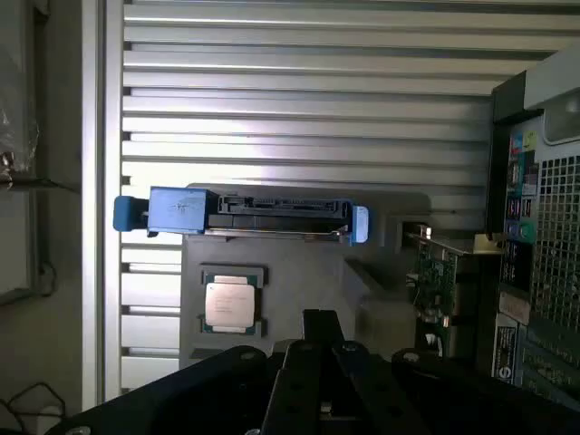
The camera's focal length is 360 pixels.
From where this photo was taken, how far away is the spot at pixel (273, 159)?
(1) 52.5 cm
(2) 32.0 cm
(2) 32.0 cm
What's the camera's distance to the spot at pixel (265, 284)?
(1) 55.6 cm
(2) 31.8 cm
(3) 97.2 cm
(2) 31.8 cm
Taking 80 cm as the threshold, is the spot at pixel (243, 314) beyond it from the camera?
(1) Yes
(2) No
(2) No
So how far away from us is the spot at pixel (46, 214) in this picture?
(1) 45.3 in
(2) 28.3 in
(1) 45.3 in
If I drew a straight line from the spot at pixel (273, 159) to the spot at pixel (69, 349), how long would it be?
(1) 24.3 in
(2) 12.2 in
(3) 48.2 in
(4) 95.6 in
(3) 48.2 in
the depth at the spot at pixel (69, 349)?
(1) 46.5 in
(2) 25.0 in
(1) 46.5 in
